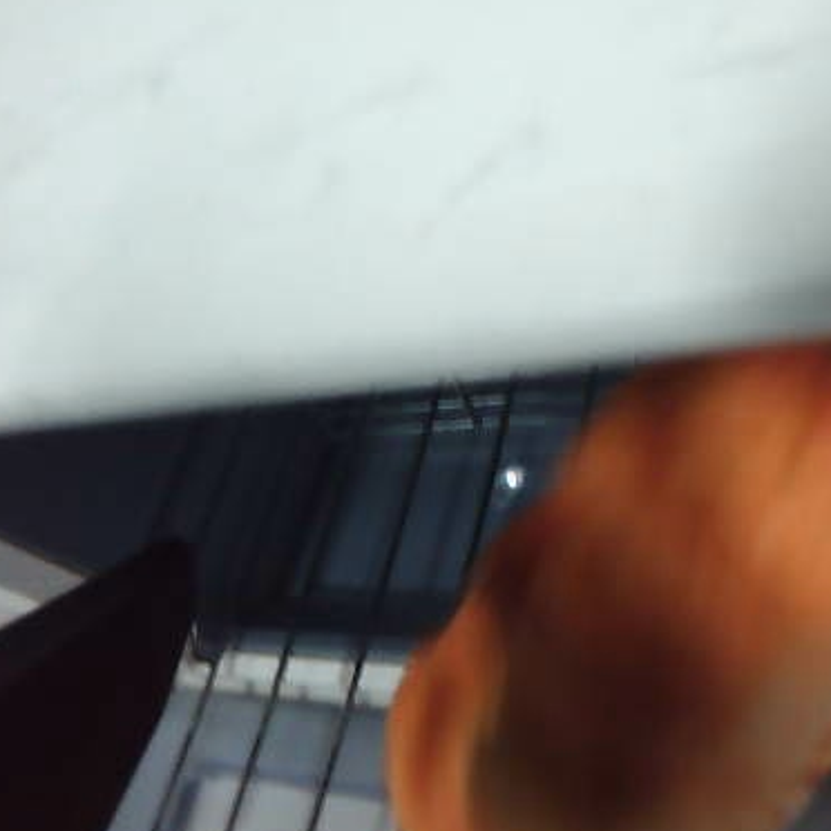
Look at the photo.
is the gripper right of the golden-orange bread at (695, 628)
No
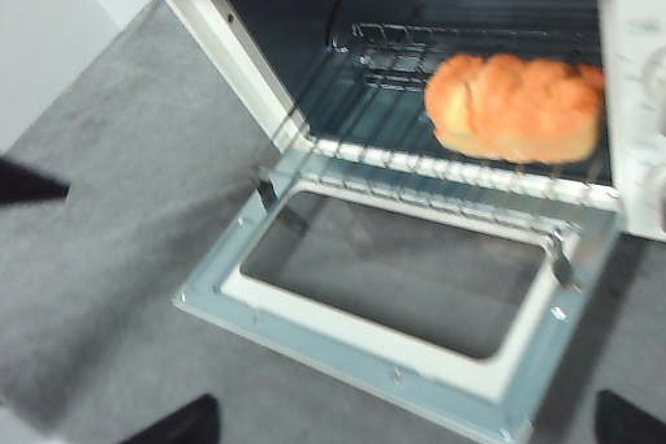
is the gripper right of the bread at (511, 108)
No
